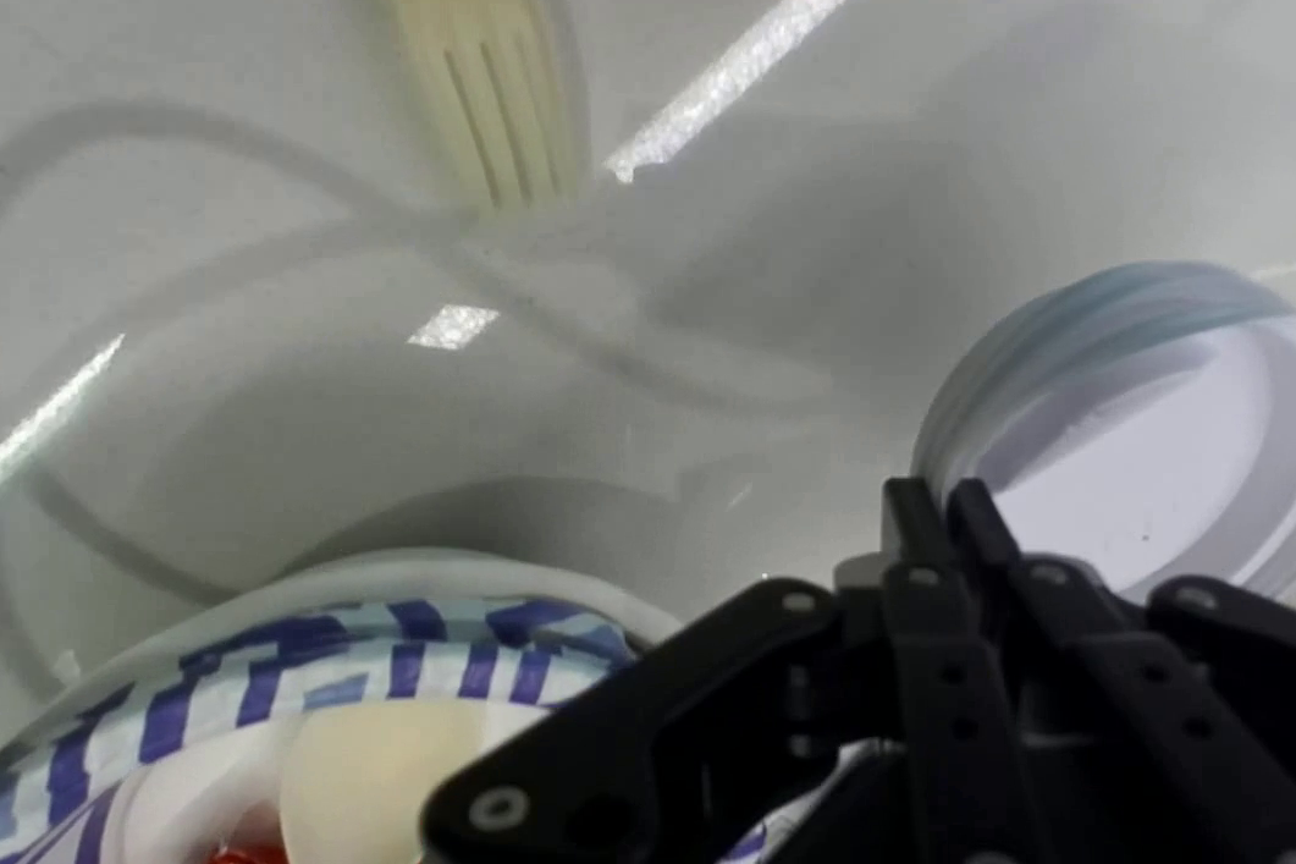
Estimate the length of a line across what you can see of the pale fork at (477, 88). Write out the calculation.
Physical span ~ 2.7 cm
Endpoints: (422, 105), (557, 66)
Span in pixels = sqrt((557 - 422)**2 + (105 - 66)**2) = 141 px
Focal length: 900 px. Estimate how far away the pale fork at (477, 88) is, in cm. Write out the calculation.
Distance from the camera = focal length * physical span / span in pixels = 900 * 2.7 / 141 = 17.2 cm
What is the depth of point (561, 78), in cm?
17.8
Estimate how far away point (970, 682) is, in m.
0.097
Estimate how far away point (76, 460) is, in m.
0.174
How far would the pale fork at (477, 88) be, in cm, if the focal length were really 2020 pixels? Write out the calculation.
Distance from the camera = focal length * physical span / span in pixels = 2020 * 2.7 / 141 = 38.7 cm
